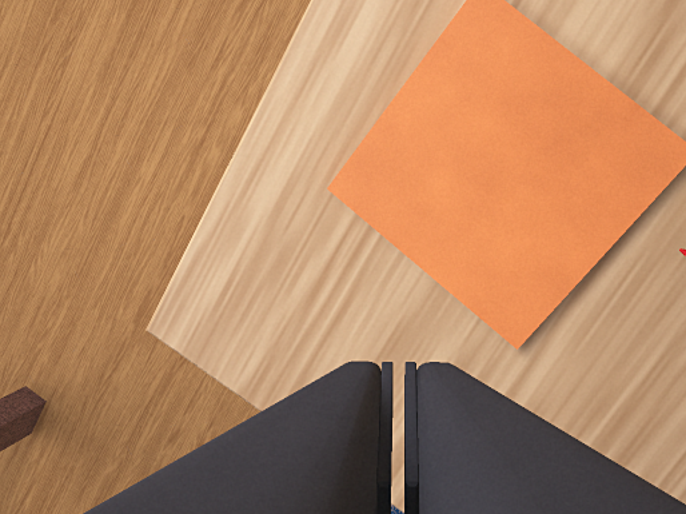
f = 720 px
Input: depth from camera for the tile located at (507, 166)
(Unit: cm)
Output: 29
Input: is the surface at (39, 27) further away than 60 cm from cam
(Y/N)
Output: Y
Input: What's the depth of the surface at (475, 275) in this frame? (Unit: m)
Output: 0.30
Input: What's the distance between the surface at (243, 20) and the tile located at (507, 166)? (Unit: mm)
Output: 1078
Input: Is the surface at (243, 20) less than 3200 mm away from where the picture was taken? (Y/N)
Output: Y
